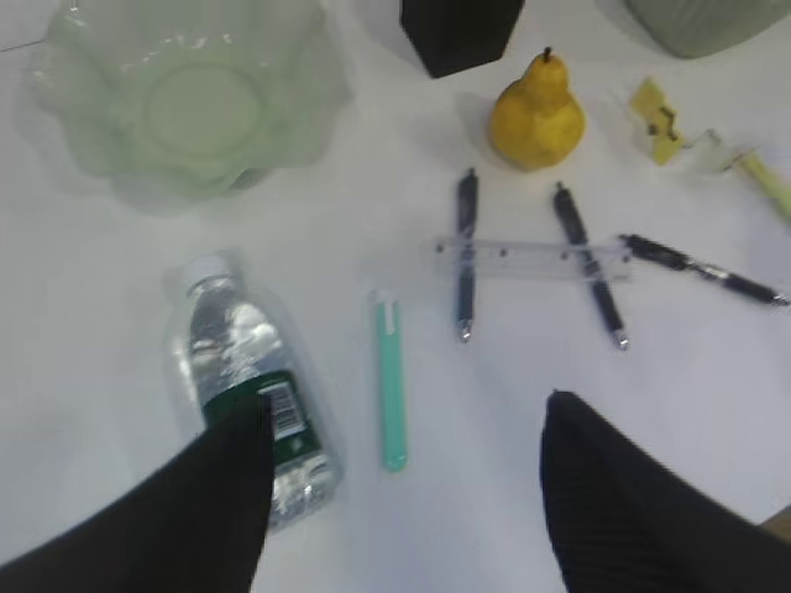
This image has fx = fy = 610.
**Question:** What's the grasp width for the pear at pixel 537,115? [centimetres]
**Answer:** That'd be about 7.3 cm.

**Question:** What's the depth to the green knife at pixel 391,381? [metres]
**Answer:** 0.424 m or so.

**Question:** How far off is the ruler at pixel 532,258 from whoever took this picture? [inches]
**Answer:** The depth is 18.7 in.

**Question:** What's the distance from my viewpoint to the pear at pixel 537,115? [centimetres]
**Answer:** 46.3 cm or so.

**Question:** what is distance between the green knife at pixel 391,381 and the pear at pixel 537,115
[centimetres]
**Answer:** I'd say 22.8 cm.

